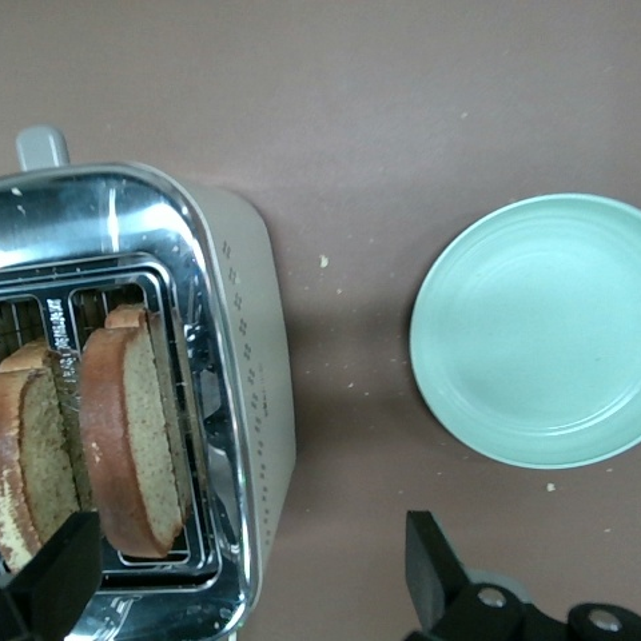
1. Comparing the slice with the toaster, which one lies closer to the fingertips of the gripper?
a: the slice b: the toaster
a
2. To reach the slice, which way would the mint-green plate at (560, 319) need to slide across the image, right or left?
a: right b: left
b
3. In the image, to move the slice to the mint-green plate at (560, 319), is the direction down or up?
a: up b: down
a
